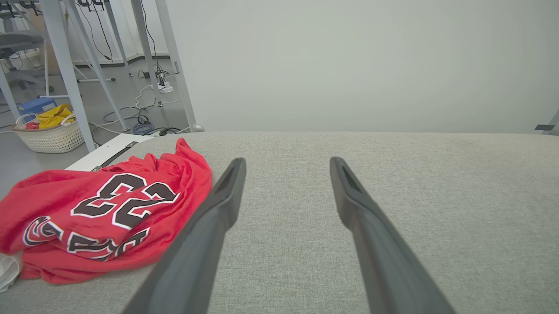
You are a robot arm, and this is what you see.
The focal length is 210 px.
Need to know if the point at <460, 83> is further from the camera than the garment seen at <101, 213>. Yes.
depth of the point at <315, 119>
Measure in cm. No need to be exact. Roughly 69cm.
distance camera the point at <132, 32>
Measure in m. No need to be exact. About 2.47m.
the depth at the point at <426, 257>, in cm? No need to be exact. It's 22cm away.
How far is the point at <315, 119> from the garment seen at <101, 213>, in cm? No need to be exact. It's about 59cm.
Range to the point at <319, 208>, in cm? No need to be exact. 28cm, roughly.
